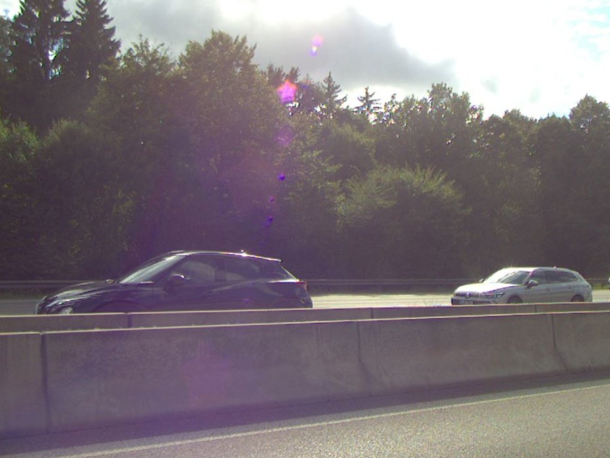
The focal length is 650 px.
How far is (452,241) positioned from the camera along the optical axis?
164 feet

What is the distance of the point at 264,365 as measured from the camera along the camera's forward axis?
6.71 metres

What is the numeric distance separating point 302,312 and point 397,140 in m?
61.3

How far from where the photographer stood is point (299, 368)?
22.7ft

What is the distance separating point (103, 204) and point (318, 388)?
98.1 feet

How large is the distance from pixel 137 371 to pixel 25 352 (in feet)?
3.34

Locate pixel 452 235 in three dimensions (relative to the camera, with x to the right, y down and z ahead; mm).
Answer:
(10992, 471, 49677)

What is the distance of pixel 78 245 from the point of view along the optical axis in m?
37.9

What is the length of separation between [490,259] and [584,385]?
62.2 meters

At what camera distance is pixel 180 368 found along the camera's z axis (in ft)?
20.2

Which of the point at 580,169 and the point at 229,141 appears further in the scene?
the point at 580,169

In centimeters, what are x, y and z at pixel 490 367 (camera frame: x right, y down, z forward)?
(237, 172, 847)

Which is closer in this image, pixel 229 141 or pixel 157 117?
pixel 157 117

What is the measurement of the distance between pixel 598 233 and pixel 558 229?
6972 mm

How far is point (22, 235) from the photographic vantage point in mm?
33799

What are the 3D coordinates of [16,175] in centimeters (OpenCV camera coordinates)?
(-1424, -256, 3123)

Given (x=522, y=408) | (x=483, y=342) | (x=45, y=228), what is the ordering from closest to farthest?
(x=522, y=408)
(x=483, y=342)
(x=45, y=228)

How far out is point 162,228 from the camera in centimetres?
3590

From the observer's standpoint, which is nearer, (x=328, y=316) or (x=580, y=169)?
(x=328, y=316)

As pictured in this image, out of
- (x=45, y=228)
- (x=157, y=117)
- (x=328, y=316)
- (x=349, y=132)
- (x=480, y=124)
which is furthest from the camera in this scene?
(x=480, y=124)

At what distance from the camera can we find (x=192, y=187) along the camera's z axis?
119ft

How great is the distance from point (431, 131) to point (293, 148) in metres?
29.5

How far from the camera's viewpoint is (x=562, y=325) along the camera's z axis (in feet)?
31.5
